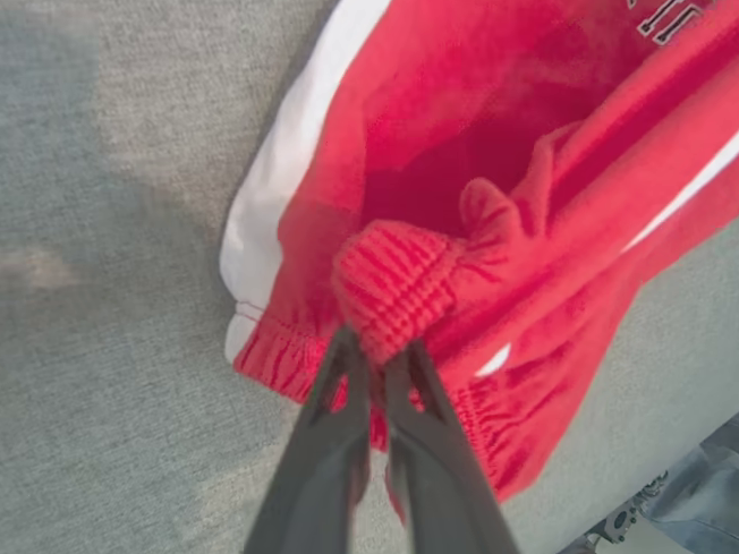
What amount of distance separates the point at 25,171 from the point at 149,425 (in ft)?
0.252

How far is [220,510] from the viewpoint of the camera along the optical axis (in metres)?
0.184

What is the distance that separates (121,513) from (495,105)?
0.564 feet

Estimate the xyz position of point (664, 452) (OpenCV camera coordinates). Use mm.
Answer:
(193, 116, 358)

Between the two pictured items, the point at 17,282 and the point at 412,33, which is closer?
the point at 17,282

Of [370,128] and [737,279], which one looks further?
[737,279]

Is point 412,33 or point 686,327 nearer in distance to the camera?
point 412,33

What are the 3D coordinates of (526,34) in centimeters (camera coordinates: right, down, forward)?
(5.4, -8.2, 18.6)

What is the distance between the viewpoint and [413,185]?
0.174m

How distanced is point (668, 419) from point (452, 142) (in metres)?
0.267

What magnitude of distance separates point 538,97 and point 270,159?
0.094 metres

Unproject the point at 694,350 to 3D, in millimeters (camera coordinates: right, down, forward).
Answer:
(201, 46, 337)

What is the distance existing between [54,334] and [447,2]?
5.81 inches

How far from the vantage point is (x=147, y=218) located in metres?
0.150

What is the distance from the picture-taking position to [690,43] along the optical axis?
18.7 cm

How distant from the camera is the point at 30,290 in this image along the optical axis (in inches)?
5.51

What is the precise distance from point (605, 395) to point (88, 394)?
24.9cm

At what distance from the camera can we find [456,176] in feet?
0.585

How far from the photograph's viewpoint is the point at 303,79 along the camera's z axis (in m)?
0.160

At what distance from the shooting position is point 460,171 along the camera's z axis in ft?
0.587

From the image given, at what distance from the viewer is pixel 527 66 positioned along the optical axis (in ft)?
0.615

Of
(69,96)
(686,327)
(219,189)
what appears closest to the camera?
(69,96)

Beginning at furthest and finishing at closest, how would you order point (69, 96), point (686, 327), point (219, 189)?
point (686, 327), point (219, 189), point (69, 96)
